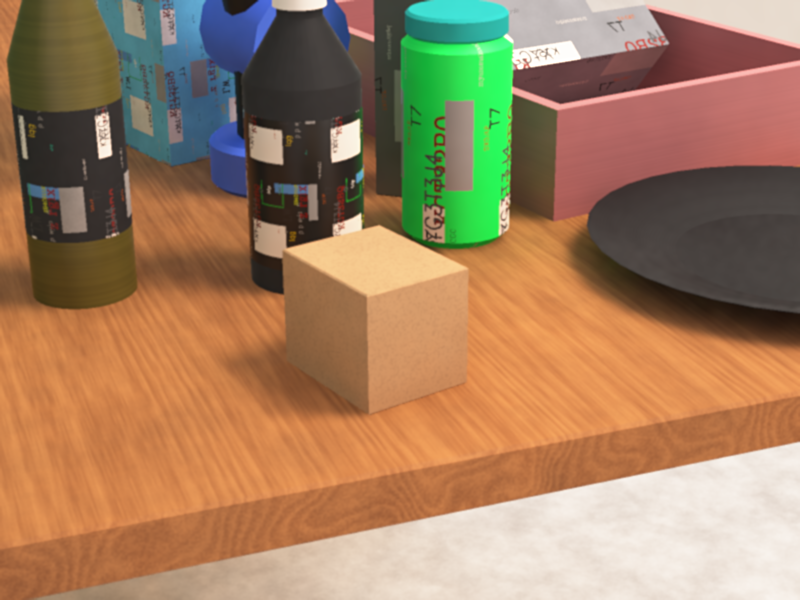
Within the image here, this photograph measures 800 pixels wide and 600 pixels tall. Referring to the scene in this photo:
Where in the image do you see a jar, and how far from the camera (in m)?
(456, 122), 0.874 m

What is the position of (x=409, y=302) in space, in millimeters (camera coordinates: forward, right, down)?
(698, 5, 1)

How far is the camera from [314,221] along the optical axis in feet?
2.71

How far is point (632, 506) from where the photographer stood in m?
2.32

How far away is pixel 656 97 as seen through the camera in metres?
0.97

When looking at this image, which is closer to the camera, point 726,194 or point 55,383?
point 55,383

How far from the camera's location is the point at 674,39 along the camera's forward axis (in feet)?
3.90

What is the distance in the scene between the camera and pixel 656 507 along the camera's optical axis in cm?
231.2

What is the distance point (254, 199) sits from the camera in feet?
2.74

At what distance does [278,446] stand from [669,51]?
64.7 centimetres

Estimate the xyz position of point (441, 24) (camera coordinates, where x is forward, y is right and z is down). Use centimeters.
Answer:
(85.6, 2.4, -16.1)

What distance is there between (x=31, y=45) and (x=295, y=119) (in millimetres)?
145

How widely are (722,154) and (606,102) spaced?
119mm

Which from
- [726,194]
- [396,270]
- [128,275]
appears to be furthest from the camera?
[726,194]

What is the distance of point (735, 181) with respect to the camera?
0.98 meters

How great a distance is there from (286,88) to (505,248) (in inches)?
7.50

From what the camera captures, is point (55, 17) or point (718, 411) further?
point (55, 17)

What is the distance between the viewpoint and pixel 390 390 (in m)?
0.71
